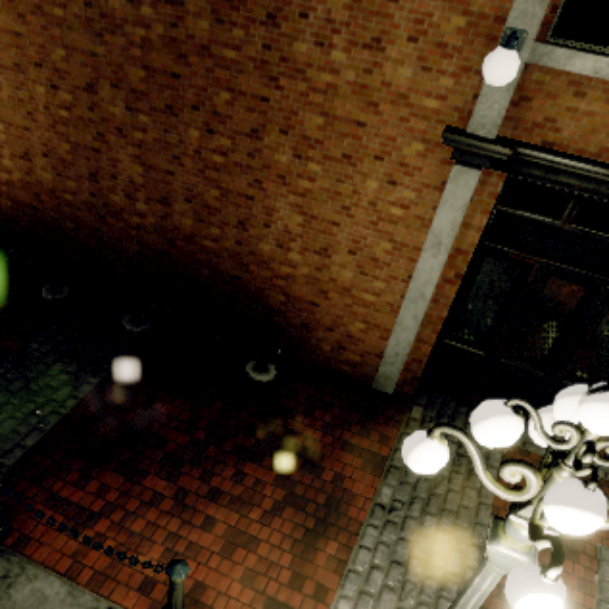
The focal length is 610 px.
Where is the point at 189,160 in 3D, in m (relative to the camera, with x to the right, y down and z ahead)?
(-1.52, -1.78, 8.25)

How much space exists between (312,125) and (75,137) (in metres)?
3.38

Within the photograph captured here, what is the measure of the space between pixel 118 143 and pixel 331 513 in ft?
18.2

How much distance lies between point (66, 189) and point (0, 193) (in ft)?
4.32

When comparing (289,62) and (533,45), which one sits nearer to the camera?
(533,45)

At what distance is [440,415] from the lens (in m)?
8.49

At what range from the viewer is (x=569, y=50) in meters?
6.57

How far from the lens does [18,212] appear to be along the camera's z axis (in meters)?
9.57

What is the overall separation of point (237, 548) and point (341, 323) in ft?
11.8

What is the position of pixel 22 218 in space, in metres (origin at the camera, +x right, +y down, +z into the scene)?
(-4.47, -1.33, 9.60)

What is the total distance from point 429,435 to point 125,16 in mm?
6579

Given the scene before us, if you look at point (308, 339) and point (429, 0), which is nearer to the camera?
point (429, 0)

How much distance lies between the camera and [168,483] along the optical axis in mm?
6498

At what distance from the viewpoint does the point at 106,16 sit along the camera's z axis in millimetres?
7795

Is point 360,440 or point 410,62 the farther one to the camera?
point 360,440

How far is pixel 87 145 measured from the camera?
864 centimetres

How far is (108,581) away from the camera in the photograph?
5.31 m

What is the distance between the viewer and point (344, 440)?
303 inches

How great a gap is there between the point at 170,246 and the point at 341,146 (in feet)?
9.27

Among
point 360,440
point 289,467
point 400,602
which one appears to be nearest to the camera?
point 400,602

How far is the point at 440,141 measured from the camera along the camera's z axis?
7.22 meters

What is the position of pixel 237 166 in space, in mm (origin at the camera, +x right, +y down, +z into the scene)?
(-887, -1649, 8077)

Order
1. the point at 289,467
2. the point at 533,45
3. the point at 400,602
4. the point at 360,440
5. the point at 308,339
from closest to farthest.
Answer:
the point at 400,602, the point at 533,45, the point at 289,467, the point at 360,440, the point at 308,339
